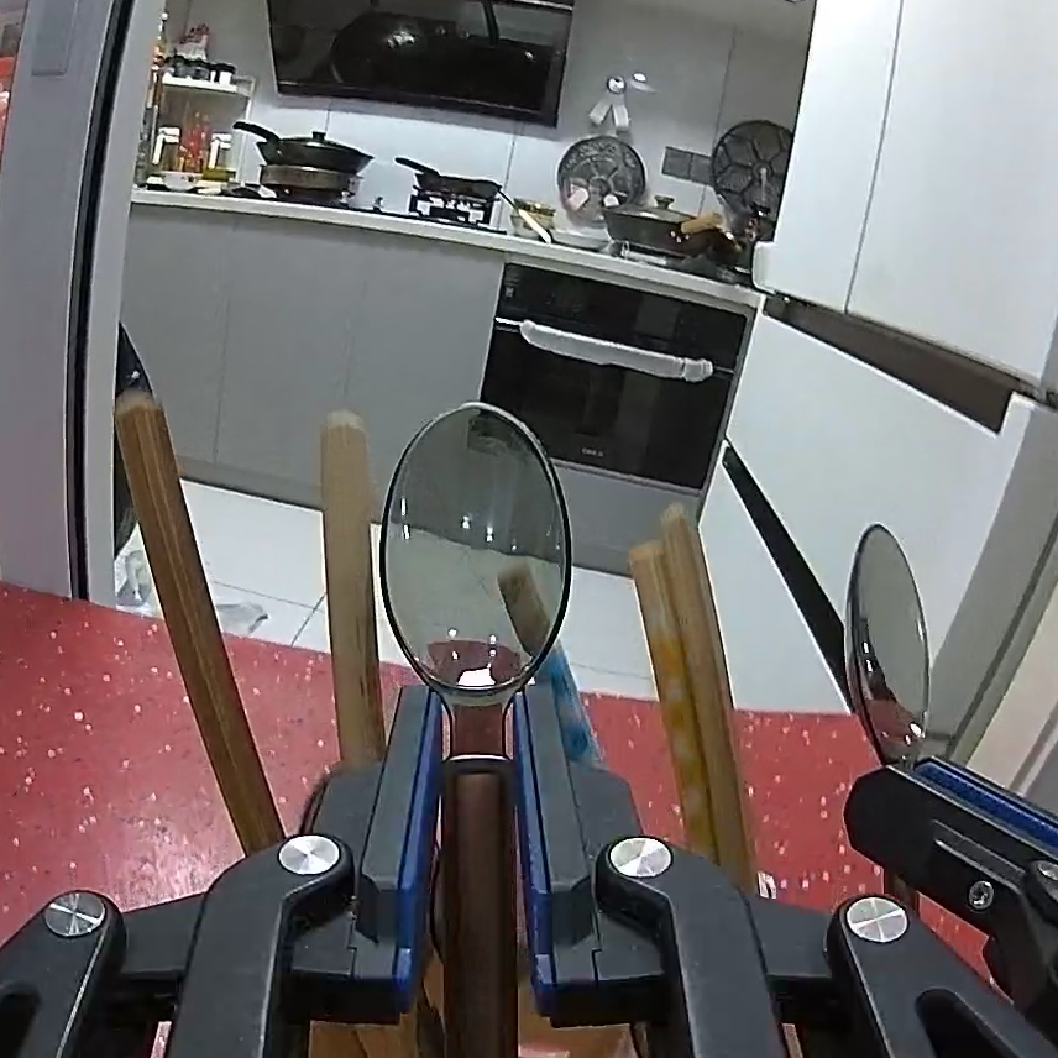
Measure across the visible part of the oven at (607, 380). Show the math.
Real span ≈ 46.0 cm
Edges: (588, 470), (629, 284)
Span in pixels = √((629 - 588)² + (470 - 284)²) = 190 px
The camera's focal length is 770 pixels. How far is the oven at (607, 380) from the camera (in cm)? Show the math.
Depth = focal length × real span / span in pixels = 770 × 46.0 / 190 = 186.4 cm
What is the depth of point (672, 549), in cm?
14.8
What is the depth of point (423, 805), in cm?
8.9
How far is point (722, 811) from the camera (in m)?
0.139
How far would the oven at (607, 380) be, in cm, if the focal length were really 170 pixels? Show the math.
Depth = focal length × real span / span in pixels = 170 × 46.0 / 190 = 41.2 cm
